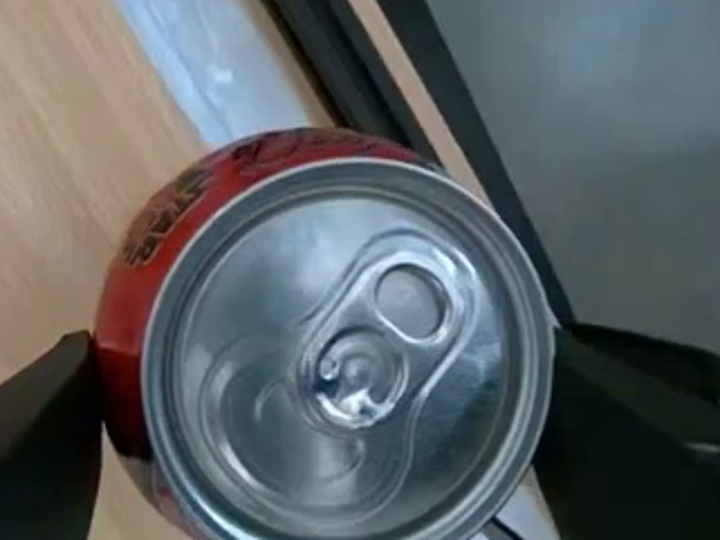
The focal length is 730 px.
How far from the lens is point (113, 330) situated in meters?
0.096

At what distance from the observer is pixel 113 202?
19.7 cm

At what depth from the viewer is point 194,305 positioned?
91 millimetres

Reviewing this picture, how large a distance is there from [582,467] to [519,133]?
1.209 meters

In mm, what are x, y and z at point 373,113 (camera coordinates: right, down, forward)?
(4, -55, 254)

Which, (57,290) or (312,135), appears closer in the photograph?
(312,135)

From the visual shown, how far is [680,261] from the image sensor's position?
137.6cm

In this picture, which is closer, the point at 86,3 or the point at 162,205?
the point at 162,205

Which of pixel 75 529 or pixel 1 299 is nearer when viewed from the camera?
pixel 75 529

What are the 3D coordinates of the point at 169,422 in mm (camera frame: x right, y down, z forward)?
(-25, 19, 90)

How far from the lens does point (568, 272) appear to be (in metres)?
1.301

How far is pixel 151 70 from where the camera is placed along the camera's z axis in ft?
0.655

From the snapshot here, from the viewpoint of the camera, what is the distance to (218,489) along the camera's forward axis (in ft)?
0.299

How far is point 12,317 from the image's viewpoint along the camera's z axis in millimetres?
190

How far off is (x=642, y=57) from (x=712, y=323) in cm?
49.4

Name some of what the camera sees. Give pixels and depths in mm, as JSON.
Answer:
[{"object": "red can", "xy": [330, 386], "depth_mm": 96}]

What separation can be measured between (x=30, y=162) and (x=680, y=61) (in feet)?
4.499

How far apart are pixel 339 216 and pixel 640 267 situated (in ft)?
4.405
